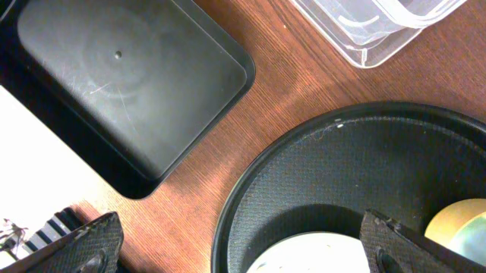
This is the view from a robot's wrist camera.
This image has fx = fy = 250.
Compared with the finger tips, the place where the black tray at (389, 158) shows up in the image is higher.
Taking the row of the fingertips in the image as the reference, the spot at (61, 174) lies above it.
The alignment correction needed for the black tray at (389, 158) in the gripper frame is 0.16 m to the right and 0.06 m down.
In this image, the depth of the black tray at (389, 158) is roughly 0.26 m.
